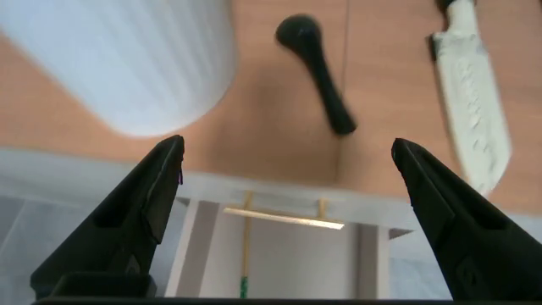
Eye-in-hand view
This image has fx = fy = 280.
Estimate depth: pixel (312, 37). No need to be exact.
About 27 cm.
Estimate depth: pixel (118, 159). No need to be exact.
About 25 cm.
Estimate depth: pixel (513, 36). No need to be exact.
About 30 cm.
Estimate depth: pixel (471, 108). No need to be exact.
About 24 cm.
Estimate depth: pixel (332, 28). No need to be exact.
About 31 cm.
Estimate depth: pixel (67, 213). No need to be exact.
About 103 cm.
